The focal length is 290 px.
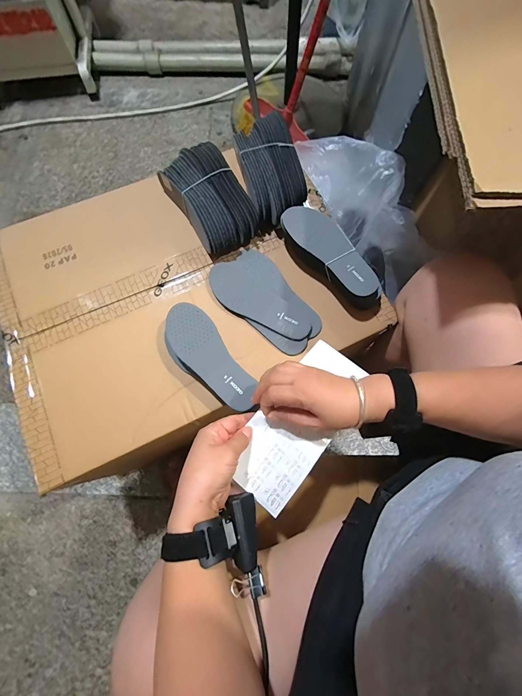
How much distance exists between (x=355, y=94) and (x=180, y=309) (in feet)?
3.693

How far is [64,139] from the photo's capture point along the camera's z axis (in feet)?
3.629

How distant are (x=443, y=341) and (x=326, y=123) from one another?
1127 millimetres

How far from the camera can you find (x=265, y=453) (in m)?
0.355

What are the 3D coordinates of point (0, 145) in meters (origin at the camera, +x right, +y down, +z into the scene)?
(-0.967, -0.752, 1.089)

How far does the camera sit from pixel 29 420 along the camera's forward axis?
43.4 centimetres

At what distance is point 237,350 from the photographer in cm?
48.4

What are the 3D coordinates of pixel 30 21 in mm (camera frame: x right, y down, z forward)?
(-765, -1087, 974)

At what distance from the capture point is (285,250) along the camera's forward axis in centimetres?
53.1

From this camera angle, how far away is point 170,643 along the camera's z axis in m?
0.228

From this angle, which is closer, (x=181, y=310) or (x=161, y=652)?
(x=161, y=652)

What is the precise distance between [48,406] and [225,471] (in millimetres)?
325

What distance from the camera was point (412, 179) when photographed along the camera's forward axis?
78.2 cm

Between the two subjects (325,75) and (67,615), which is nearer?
(67,615)

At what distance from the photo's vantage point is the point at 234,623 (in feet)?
0.814

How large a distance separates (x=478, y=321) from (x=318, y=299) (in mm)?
226

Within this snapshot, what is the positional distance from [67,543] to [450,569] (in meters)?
0.812

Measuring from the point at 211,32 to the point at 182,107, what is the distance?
0.661m

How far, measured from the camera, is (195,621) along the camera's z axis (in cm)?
23.6

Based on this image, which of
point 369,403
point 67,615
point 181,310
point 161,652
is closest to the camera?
point 161,652

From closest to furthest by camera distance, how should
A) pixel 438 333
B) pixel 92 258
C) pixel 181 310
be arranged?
pixel 438 333 → pixel 181 310 → pixel 92 258

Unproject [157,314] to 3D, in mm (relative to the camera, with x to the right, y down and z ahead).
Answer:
(-174, -55, 490)

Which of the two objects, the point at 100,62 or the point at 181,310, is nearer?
the point at 181,310
